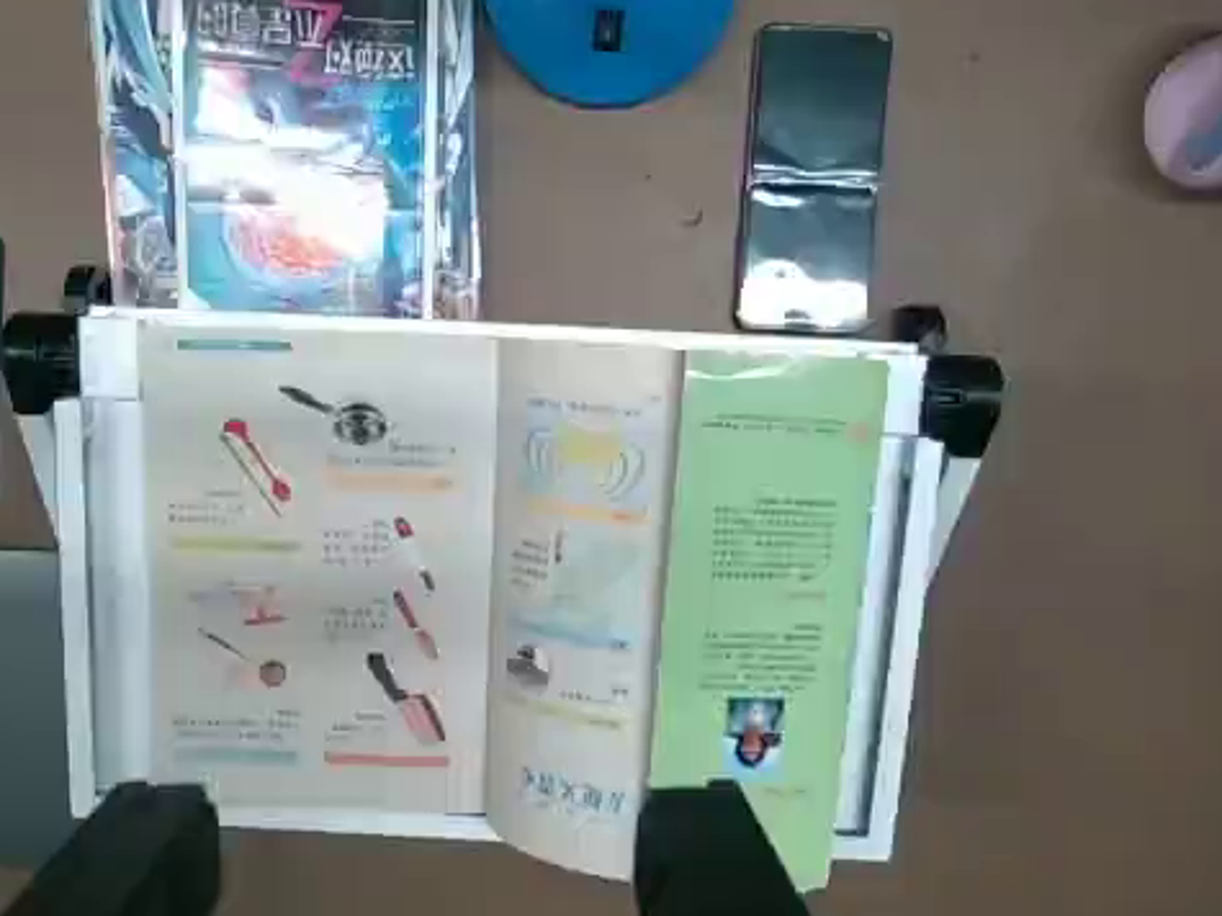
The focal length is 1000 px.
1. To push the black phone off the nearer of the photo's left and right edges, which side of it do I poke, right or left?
Left
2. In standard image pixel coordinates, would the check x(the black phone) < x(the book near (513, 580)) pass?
No
